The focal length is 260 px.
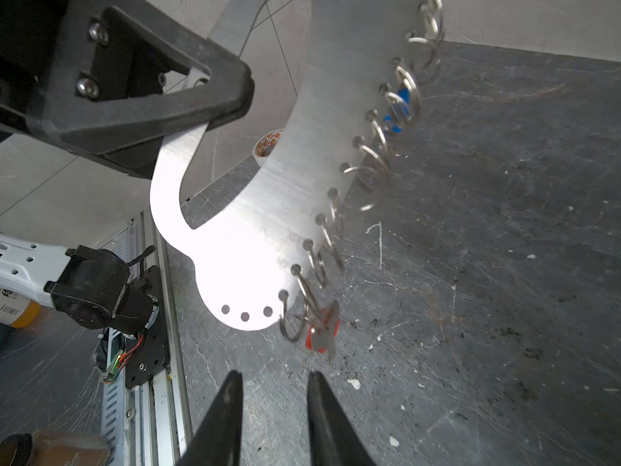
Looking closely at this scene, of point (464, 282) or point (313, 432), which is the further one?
point (464, 282)

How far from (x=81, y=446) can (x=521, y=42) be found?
2.823ft

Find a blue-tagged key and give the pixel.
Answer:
(404, 96)

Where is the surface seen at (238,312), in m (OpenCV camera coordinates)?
(-0.029, 0.029, 0.100)

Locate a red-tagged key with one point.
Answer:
[321,331]

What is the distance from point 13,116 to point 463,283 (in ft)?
1.20

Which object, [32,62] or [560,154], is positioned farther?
[560,154]

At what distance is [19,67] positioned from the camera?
88 mm

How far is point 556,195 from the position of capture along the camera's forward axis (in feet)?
1.08

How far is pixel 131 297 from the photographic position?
362mm

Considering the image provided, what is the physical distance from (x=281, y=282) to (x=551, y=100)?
0.49m

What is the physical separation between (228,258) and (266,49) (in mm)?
616

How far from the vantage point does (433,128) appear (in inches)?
17.72

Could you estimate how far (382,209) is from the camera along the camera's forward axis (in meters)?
0.39

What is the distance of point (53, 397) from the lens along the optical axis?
0.37 meters

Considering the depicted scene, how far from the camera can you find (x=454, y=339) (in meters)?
0.28

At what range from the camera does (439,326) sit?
0.29 m

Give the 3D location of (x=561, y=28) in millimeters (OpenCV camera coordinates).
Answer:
(374, -291, 459)

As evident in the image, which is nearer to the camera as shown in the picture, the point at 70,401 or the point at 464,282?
the point at 464,282
